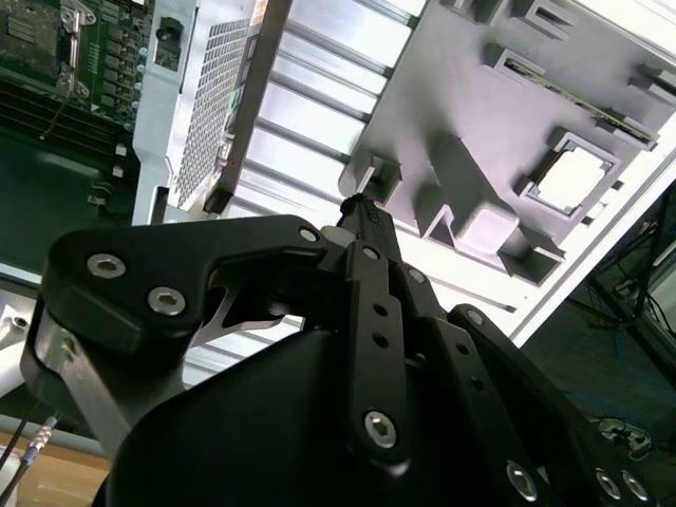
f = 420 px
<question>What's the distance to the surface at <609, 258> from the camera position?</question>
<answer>From the viewpoint of this photo, the surface at <609, 258> is 1251mm away.</answer>
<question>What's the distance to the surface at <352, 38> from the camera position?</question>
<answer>From the viewpoint of this photo, the surface at <352, 38> is 319mm away.</answer>
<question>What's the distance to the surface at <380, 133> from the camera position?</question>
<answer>From the viewpoint of this photo, the surface at <380, 133> is 352mm away.</answer>
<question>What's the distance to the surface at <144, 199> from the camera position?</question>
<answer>From the viewpoint of this photo, the surface at <144, 199> is 226mm away.</answer>
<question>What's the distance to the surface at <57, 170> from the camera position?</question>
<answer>From the viewpoint of this photo, the surface at <57, 170> is 348mm away.</answer>
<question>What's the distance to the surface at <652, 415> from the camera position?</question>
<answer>From the viewpoint of this photo, the surface at <652, 415> is 1791mm away.</answer>
